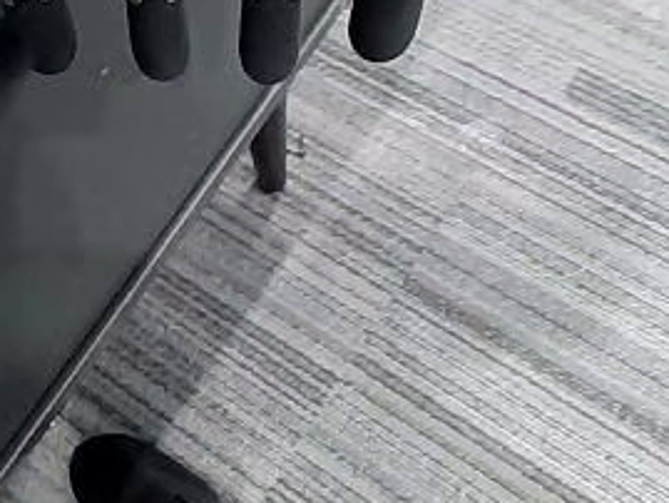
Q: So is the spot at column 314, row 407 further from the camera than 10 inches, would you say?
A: Yes
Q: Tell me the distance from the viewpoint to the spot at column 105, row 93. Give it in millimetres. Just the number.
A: 259
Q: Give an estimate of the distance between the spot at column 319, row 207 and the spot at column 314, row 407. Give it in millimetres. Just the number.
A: 161
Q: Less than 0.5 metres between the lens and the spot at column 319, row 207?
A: No
